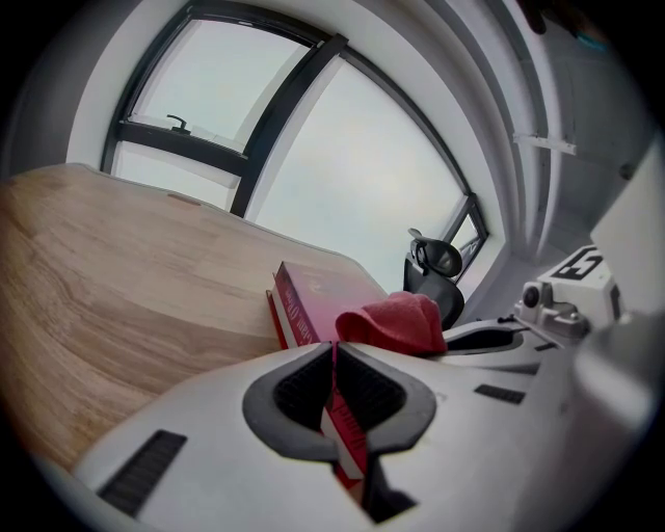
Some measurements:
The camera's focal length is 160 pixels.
How far back from the lens is the spot near column 312, row 297 in metres? No need to be exact.
0.16
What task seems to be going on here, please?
Possibly handling items on a table.
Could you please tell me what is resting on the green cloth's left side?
The cloth is actually pinkish red.
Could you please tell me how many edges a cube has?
A cube has twelve edges.
From this vantage point, how far off is the cloth near column 400, row 322 in metres? No need to be exact.
0.10
From the camera, how far is point column 228, row 243 in metres? No need to be exact.
0.29
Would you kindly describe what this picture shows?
A fisheye view from a gripper shows a wooden table by large dark-framed windows, with several objects and a dark chair beyond.
